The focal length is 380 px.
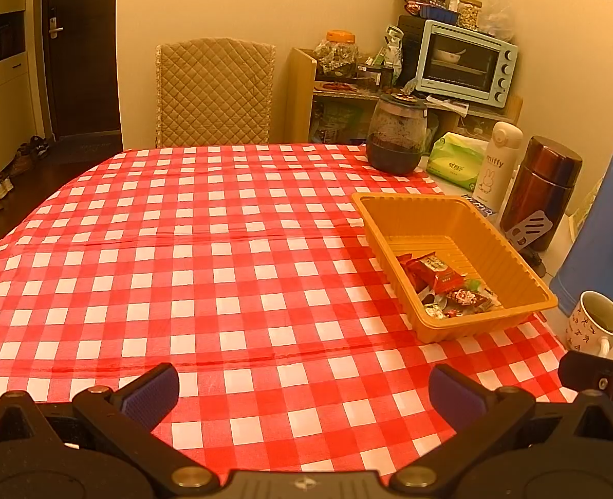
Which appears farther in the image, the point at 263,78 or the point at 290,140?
the point at 290,140

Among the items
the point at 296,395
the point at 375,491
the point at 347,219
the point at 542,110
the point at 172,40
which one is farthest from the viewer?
the point at 172,40

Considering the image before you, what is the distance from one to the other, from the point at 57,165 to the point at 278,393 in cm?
281.7

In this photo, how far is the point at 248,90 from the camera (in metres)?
1.318

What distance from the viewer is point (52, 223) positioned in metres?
0.546

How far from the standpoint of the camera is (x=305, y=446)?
0.313 metres

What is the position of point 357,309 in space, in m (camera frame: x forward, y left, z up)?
(0.466, -0.063, -0.073)

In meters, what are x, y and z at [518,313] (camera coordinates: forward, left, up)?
(0.393, -0.247, -0.071)

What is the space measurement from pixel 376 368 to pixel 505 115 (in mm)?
1483

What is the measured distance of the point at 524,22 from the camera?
47.19 inches

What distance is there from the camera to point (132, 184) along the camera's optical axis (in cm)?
66.9

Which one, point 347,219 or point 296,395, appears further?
point 347,219

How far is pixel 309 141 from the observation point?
4.338 feet

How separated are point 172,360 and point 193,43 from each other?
3.933ft

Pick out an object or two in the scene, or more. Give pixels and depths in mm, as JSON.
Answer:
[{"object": "orange plastic tray", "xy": [505, 252], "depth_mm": 507}]

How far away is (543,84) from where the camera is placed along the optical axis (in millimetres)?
1188

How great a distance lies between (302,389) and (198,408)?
0.342 feet

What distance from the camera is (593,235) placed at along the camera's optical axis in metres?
0.452
